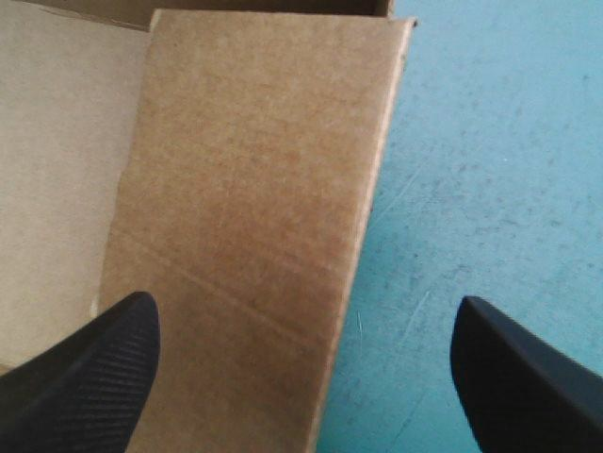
Is the surface at (571,128) less than 4.7 in from the camera?
Answer:
no
From where this photo was taken, how far away is the surface at (380,418)? A rough figure will do.
Answer:
It's 9 in away.
how far between the surface at (376,335) and the surface at (571,128)
A rough figure will do.
Answer:
About 5 in, straight-line.
Give me the depth of the surface at (376,335). A rough figure will do.
Answer:
Maybe 9 in.
